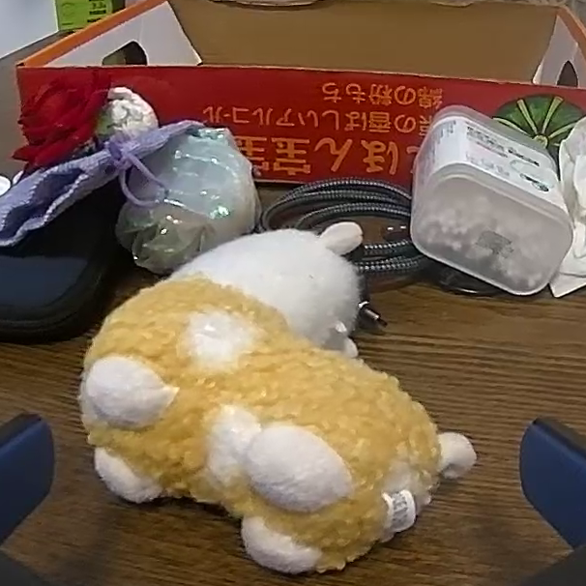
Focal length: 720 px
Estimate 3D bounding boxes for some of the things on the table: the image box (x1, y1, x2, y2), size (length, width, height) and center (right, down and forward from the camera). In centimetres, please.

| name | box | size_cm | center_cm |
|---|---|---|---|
| yellow white plush toy | [80, 223, 475, 573] | [11.3, 9.2, 5.9] | [1.0, 2.7, 21.2] |

